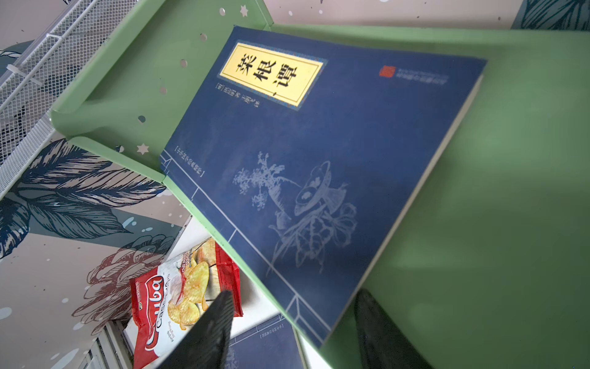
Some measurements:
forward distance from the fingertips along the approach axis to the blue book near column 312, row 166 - 4.0 centimetres
